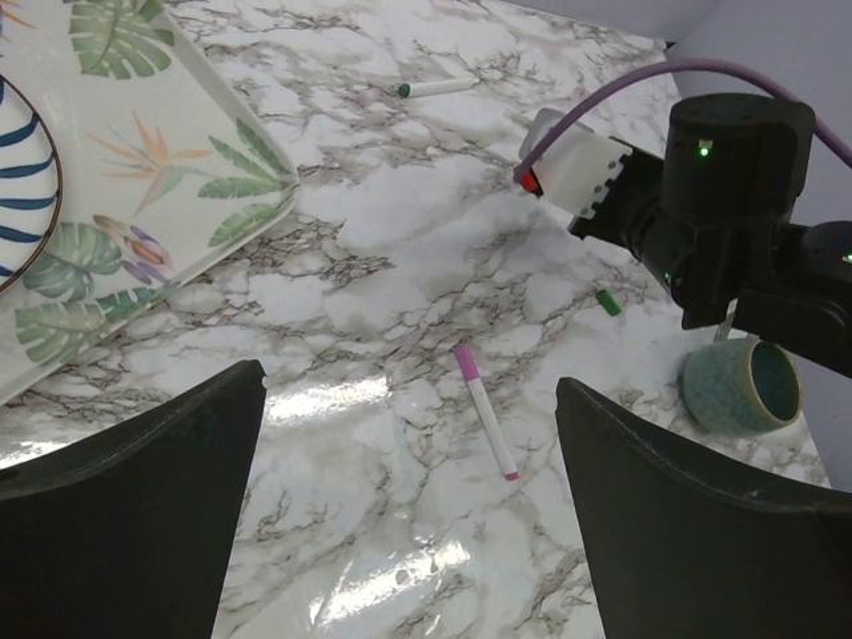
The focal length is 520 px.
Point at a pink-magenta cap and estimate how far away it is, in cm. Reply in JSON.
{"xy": [462, 352], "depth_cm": 46.3}
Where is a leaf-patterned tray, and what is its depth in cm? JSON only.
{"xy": [176, 173], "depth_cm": 38.4}
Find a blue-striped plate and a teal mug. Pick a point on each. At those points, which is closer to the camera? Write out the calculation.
Blue-striped plate: pixel (31, 173), depth ≈ 32.5 cm
Teal mug: pixel (740, 392), depth ≈ 52.2 cm
Depths: 32.5 < 52.2
Closer to the camera: blue-striped plate
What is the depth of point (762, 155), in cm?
27.7
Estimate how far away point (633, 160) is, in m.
0.385
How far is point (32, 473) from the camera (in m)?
0.083
